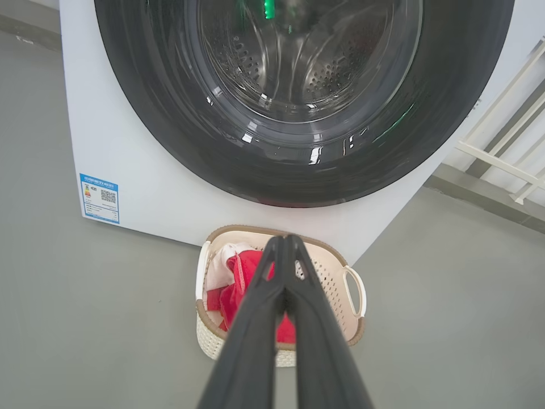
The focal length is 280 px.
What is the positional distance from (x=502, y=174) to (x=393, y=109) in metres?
1.461

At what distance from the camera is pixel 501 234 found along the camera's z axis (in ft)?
4.183

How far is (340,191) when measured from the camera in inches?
17.12

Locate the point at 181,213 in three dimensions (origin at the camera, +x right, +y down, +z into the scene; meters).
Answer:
(-0.174, 0.018, 0.539)

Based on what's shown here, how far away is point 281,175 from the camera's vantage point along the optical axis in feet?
1.437

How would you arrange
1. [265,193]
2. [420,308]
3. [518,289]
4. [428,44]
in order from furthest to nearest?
[518,289]
[420,308]
[265,193]
[428,44]

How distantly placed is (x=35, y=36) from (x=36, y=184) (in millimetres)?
696

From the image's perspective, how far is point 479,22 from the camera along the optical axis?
28.1 centimetres

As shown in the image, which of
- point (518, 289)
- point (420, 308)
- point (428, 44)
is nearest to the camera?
point (428, 44)

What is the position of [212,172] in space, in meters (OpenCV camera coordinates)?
(-0.096, -0.051, 0.442)

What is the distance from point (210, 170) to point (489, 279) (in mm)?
1100

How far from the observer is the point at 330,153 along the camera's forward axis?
428mm

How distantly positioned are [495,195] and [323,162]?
144.9 centimetres

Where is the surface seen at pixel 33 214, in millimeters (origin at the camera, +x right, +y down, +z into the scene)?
(-424, 18, 494)

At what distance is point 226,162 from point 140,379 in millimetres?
336

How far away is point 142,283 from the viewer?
19.40 inches

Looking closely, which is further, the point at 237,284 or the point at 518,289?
the point at 518,289

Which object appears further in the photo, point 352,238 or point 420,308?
point 420,308

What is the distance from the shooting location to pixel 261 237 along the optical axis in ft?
1.688

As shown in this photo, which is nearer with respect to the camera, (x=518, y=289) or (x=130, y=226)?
(x=130, y=226)

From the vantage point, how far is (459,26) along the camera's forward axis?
11.67 inches

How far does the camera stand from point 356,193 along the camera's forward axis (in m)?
0.433

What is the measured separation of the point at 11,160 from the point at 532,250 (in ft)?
6.509
